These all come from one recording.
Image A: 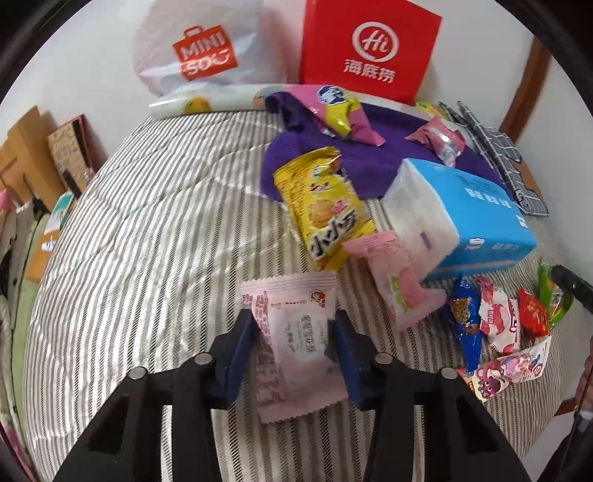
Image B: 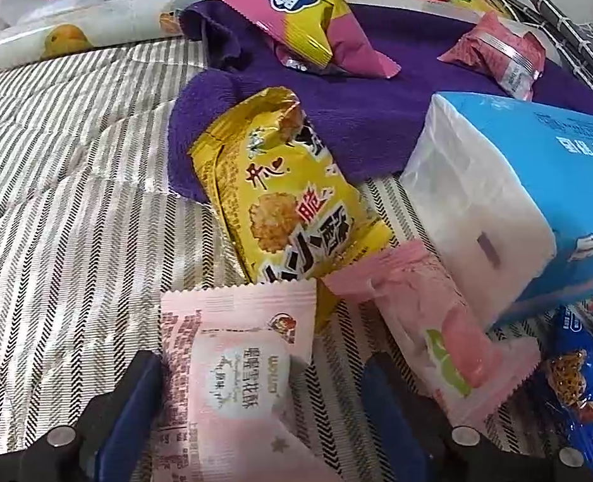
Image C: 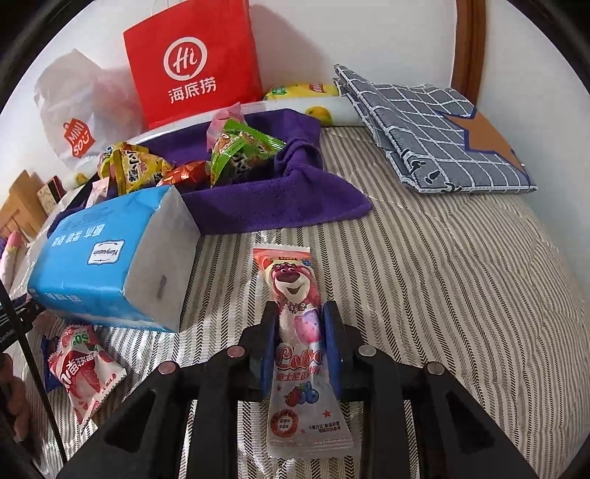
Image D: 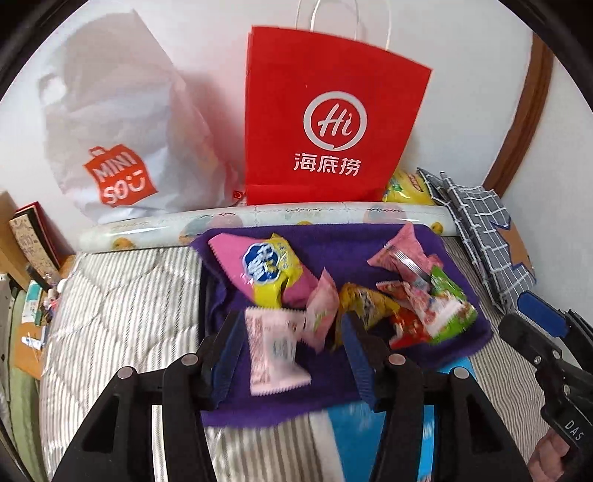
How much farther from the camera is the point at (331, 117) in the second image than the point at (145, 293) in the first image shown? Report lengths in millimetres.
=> 28 mm
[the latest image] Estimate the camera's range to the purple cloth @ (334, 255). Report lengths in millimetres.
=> ~297 mm
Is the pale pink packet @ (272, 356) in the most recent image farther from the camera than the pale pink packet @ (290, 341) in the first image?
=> yep
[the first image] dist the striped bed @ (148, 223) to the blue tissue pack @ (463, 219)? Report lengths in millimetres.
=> ~235 mm
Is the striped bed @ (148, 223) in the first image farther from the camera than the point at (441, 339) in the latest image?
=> nope
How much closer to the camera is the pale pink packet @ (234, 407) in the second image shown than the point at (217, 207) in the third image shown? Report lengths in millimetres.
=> 61 mm
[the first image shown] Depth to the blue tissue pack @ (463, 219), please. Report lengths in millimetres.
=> ~114 mm
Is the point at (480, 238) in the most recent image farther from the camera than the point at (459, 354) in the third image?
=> yep
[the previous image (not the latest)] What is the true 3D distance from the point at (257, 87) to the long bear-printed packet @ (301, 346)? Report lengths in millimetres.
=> ~395 mm
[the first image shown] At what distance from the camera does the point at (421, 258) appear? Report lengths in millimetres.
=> ~145 mm
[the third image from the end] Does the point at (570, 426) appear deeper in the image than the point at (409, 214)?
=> nope
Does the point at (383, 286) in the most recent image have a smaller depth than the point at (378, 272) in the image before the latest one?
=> nope
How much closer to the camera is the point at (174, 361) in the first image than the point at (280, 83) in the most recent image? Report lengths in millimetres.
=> 112 mm
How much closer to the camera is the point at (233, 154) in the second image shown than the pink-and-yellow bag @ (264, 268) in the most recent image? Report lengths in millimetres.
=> 76 mm
